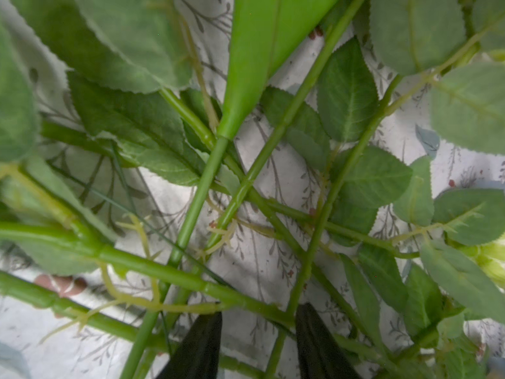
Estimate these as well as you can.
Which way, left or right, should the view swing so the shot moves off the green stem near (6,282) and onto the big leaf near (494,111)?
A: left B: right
B

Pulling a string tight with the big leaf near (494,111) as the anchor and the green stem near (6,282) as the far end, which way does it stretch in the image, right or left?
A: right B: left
B

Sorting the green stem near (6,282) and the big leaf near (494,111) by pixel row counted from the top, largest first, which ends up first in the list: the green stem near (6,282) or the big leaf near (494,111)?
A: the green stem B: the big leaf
A

